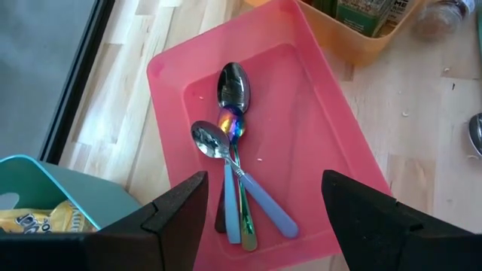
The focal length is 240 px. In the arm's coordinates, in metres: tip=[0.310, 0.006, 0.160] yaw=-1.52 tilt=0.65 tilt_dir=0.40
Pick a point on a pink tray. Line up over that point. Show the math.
Pink tray: pixel (331, 143)
Where the gripper would land: (293, 192)
Gap right in the image ≈ 0.046 m
Gap up in the image ≈ 0.053 m
Image right, in the arm's axes = (cos(yaw), sin(yaw)) = (cos(-1.52), sin(-1.52)) = (0.051, -0.999)
Image up, in the arm's axes = (-sin(yaw), cos(yaw)) = (0.999, 0.051)
Move = gap right × image right + gap up × image up = 0.046 × (0.051, -0.999) + 0.053 × (0.999, 0.051) = (0.055, -0.043) m
Target = tip + move = (0.310, 0.006) + (0.055, -0.043) = (0.365, -0.037) m
Length of the move = √(0.055² + (-0.043)²) = 0.070 m
Lined up already (within 0.02 m)? 0.070 ≥ 0.02, so no
